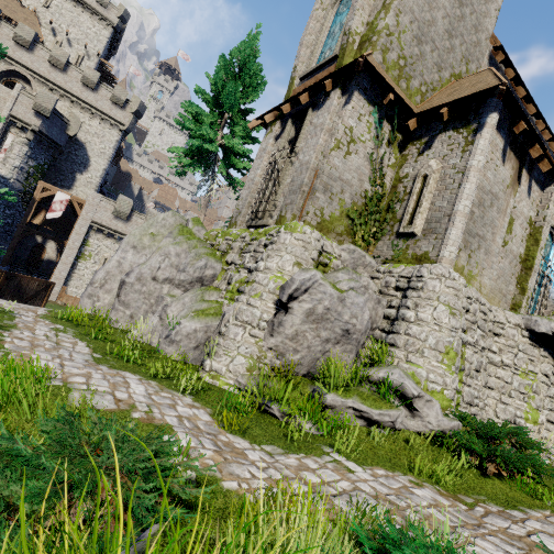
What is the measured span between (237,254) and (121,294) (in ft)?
14.2

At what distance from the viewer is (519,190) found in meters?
12.4

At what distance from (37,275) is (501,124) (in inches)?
1607

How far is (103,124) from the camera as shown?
130 feet

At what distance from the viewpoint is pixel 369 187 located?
12581 mm

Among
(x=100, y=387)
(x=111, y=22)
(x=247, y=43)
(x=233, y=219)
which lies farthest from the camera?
(x=111, y=22)

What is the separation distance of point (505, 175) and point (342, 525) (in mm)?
12385

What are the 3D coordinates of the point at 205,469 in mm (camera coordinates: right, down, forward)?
(-742, 1995, 3609)

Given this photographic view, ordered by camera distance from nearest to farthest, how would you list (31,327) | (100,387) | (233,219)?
(100,387), (31,327), (233,219)

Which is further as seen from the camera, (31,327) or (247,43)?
(247,43)

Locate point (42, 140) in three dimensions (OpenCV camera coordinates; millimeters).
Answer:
(-22019, -12805, 33790)

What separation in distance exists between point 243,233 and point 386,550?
11.5 metres

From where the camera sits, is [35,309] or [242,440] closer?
[242,440]

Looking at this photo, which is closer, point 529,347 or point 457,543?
point 457,543

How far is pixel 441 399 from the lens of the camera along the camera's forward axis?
8.17 m

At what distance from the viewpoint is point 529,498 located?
19.4ft

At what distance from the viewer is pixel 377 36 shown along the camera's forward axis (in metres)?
12.4

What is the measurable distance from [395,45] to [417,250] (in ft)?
25.0

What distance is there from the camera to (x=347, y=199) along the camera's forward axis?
39.6ft

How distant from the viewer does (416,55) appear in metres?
13.4

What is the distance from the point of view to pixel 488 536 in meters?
4.32

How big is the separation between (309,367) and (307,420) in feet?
6.78

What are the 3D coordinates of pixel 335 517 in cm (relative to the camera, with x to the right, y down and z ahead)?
(67, 274, 394)
